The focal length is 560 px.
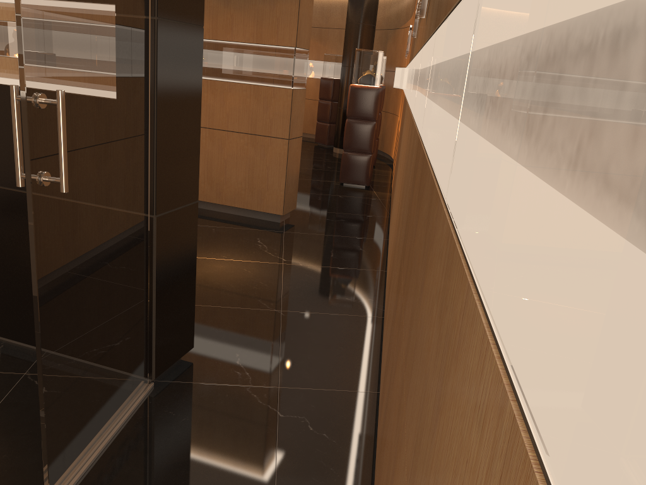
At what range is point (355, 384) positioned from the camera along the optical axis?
3149 mm

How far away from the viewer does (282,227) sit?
606 cm

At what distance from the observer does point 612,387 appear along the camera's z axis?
27cm

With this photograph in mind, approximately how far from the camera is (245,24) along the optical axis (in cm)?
572

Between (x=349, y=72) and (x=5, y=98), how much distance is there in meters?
9.33

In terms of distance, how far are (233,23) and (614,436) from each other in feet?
19.9

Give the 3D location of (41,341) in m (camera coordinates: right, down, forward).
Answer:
(-0.95, 0.33, 1.90)

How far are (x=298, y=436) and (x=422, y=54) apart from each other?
2.15 meters

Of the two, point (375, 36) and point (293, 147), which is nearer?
point (293, 147)

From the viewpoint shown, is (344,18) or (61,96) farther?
(344,18)

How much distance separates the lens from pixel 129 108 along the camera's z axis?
2307 millimetres

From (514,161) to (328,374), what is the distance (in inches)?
111

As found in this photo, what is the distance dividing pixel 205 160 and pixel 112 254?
4072 mm

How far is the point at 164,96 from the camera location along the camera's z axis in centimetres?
254

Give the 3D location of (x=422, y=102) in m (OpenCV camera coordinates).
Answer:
(0.44, -0.61, 2.45)

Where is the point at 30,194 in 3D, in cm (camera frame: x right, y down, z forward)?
(-91, -15, 174)

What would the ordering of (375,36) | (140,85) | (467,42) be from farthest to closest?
(375,36) → (140,85) → (467,42)

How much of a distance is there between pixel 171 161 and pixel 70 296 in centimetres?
90

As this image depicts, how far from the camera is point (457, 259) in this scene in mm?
787

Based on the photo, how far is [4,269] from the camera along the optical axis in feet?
9.93

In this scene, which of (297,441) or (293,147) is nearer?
(297,441)

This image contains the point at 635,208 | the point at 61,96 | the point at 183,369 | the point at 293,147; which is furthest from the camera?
the point at 293,147

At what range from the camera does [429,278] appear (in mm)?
1132
